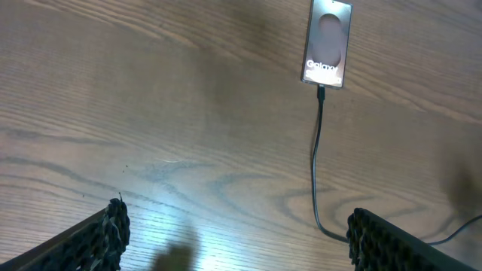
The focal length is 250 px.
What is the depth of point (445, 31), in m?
0.491
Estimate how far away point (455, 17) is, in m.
0.497
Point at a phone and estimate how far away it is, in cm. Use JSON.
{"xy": [330, 16], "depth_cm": 44.0}
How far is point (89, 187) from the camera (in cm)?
36.6
